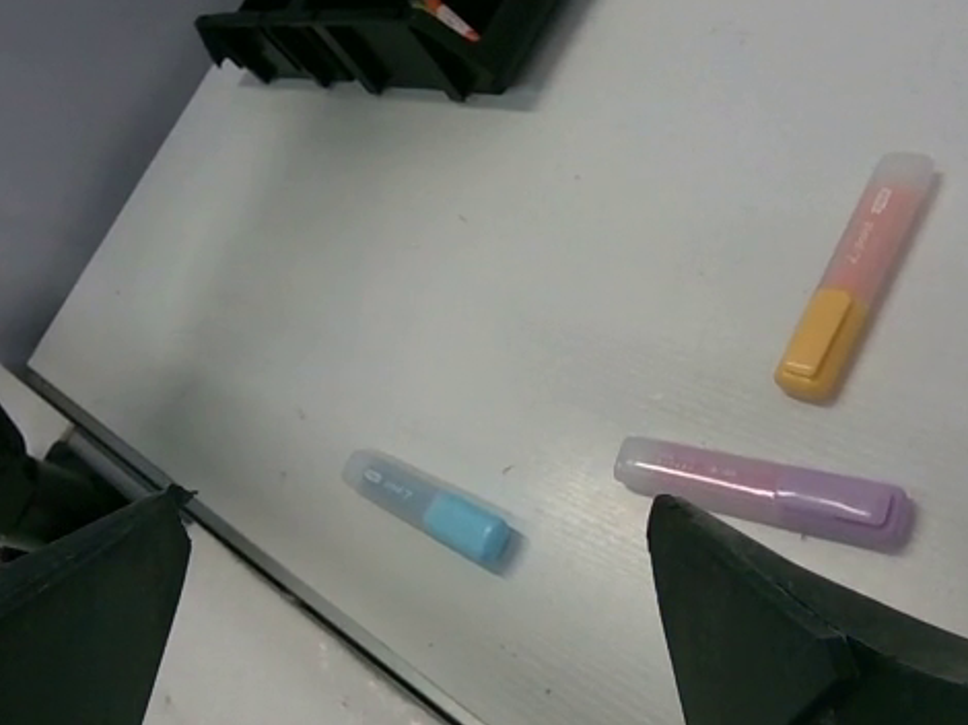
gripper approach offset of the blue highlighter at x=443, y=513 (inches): 6
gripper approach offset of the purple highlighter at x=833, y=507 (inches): 4
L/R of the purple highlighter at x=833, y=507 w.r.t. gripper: right
